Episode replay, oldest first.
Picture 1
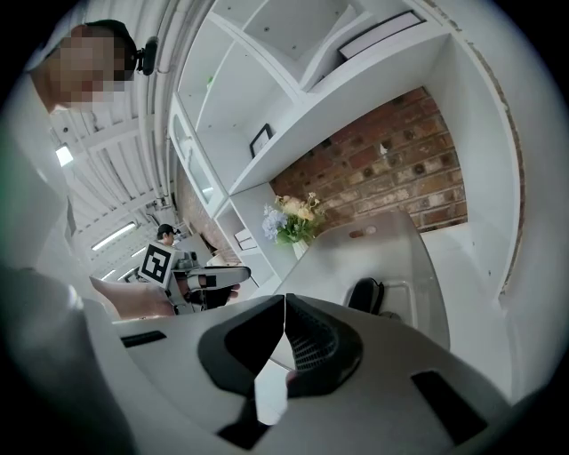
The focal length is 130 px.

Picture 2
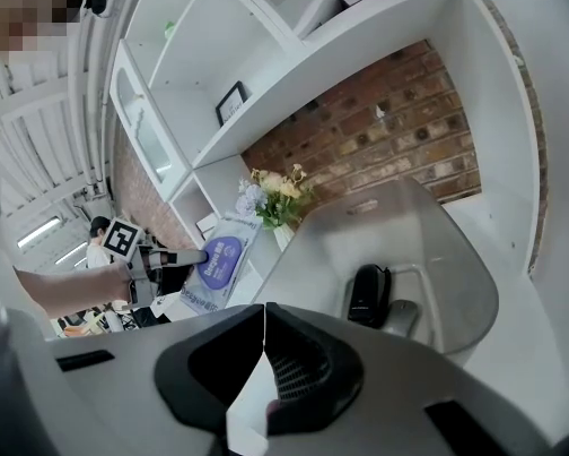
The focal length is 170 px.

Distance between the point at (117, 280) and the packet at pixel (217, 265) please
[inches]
7.4
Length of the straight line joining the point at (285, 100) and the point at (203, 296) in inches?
18.1
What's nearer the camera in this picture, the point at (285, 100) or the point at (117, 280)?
point at (117, 280)
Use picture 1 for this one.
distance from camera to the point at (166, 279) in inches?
6.4
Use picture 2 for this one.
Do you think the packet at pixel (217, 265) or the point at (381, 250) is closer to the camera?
packet at pixel (217, 265)
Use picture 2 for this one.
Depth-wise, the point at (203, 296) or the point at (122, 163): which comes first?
point at (203, 296)
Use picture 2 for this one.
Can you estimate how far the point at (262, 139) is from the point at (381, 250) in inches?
22.3
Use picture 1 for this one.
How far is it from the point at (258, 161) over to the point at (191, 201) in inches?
84.9
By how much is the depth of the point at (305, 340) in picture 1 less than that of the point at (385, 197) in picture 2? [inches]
11.3
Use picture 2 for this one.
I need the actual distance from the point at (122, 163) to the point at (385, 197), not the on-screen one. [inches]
99.3
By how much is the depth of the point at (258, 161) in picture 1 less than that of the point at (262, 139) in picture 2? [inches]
11.8
